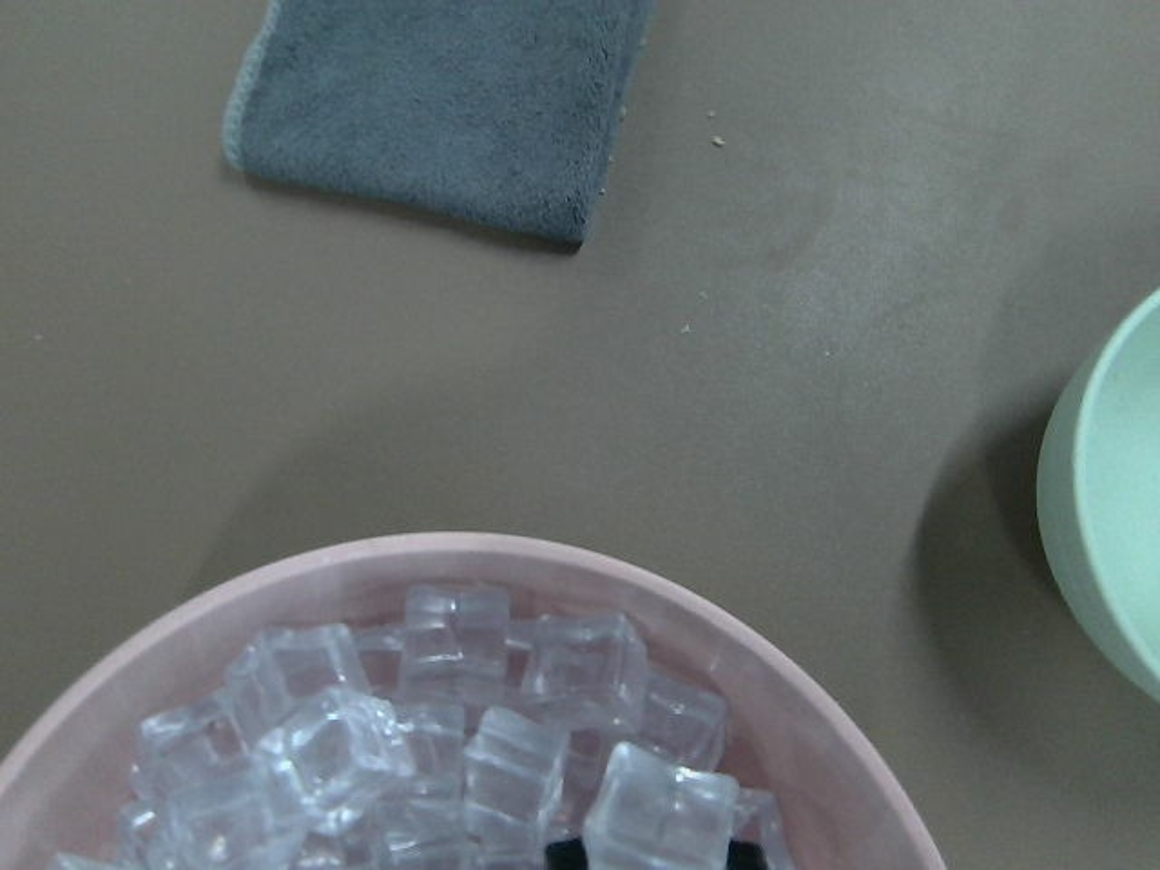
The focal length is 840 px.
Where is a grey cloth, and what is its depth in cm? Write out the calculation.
Location: (473, 109)
Edges: (251, 45), (617, 123)
Apparent size = sqrt((617 - 251)**2 + (123 - 45)**2) = 374 px
Physical size ~ 12.4 cm
Distance from the camera = focal length * physical size / apparent size = 840 * 12.4 / 374 = 27.9 cm
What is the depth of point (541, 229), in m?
0.270
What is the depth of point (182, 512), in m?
0.260
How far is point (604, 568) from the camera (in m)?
0.169
